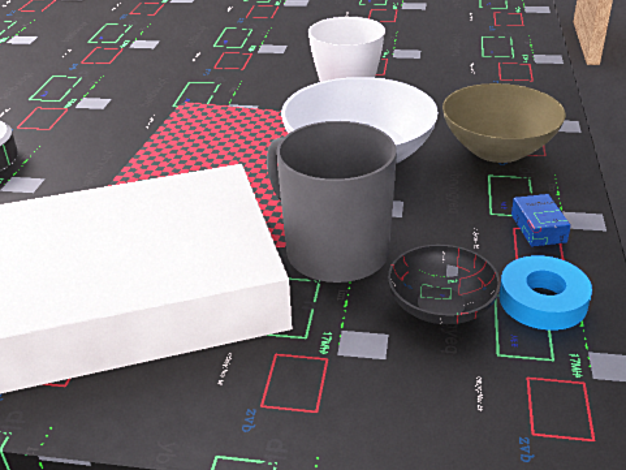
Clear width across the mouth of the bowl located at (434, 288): 8.5 centimeters
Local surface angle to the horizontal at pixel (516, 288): 1 deg
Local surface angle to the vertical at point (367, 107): 40 deg
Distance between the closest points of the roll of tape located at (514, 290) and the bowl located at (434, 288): 0.6 centimeters
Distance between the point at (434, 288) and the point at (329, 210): 11.5 centimeters
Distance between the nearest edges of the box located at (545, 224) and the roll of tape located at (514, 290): 3.7 centimeters
